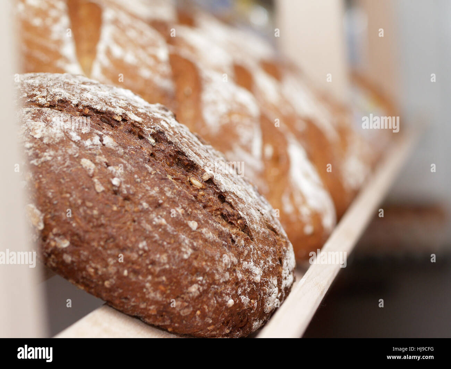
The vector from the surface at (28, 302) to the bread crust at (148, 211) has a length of 0.092 meters.
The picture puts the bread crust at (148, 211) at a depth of 0.432 meters.
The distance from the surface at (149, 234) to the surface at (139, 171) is 0.044 meters.
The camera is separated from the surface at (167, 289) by 0.430 meters.
